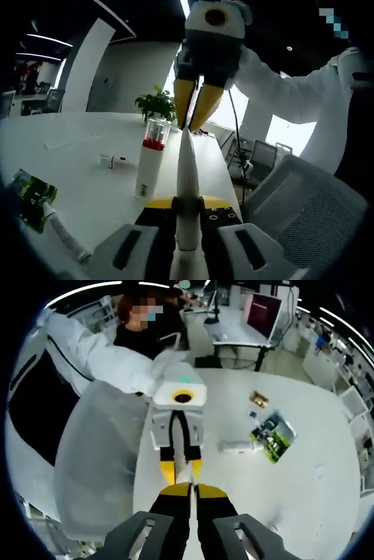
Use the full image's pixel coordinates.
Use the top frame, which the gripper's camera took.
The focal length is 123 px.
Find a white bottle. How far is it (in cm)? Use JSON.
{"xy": [148, 160], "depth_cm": 19.7}
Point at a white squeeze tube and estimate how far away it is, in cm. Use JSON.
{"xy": [187, 166], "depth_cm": 11.3}
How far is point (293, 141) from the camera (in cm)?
209.8
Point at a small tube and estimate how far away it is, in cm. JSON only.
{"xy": [114, 158], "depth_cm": 27.7}
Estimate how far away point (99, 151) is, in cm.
32.4
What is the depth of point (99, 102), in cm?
266.9
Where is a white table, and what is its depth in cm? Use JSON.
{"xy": [88, 175], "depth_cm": 20.5}
